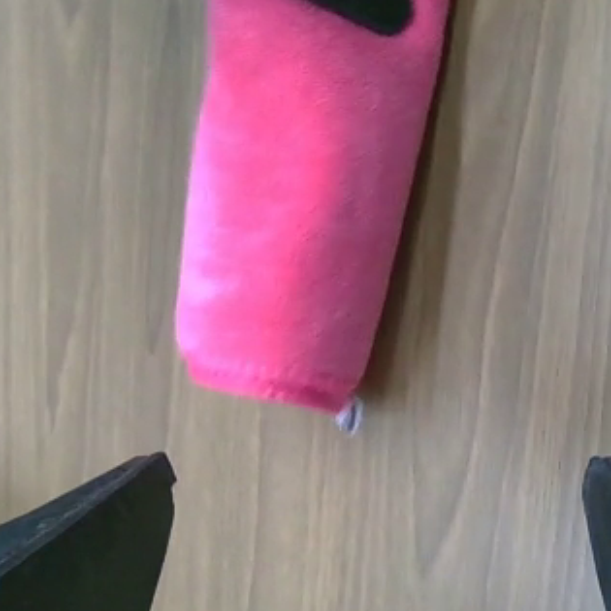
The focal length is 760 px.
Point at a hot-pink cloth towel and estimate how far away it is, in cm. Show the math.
Position in the image: (317, 103)
Edge pixels: (198, 130), (414, 164)
Apparent size = √((414 − 198)² + (164 − 130)²) = 219 px
True size ≈ 6.3 cm
Distance from the camera = focal length × true size / apparent size = 760 × 6.3 / 219 = 21.9 cm
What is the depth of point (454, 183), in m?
0.24
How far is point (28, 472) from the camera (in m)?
0.39
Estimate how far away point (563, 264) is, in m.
0.23
